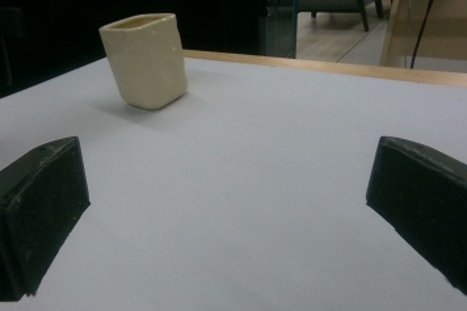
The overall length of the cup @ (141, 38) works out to 13.8 centimeters.
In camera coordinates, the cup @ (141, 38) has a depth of 33.3 centimeters.
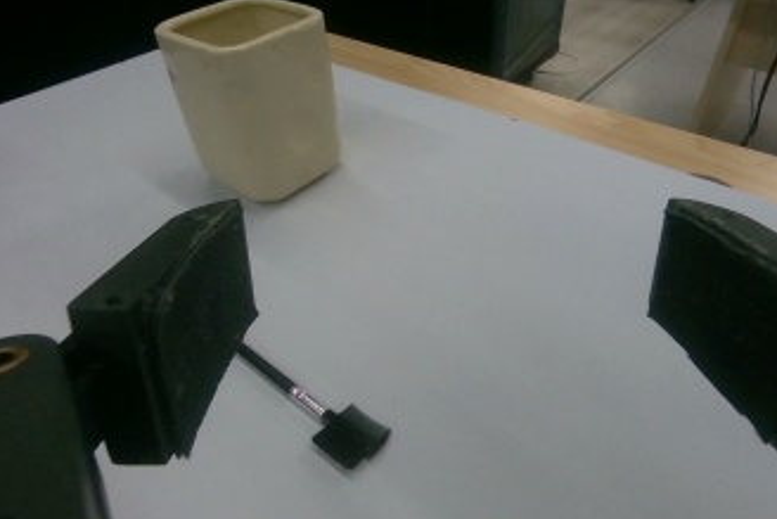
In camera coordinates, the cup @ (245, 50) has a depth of 27.6 centimeters.
